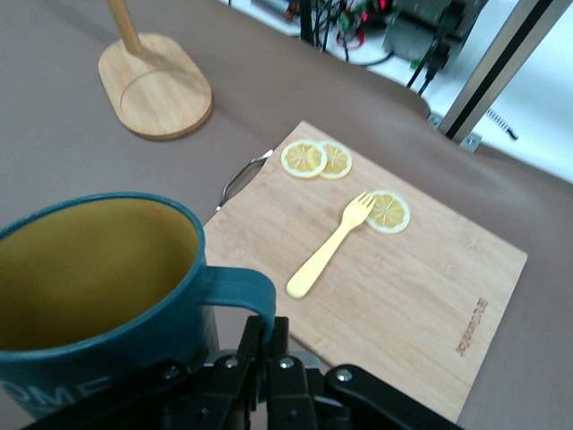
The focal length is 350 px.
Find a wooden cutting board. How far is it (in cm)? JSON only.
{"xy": [406, 305], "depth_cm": 37.6}
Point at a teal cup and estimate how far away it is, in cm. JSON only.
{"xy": [110, 290], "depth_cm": 16.2}
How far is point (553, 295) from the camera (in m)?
0.404
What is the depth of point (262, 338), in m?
0.144
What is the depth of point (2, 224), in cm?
41.0
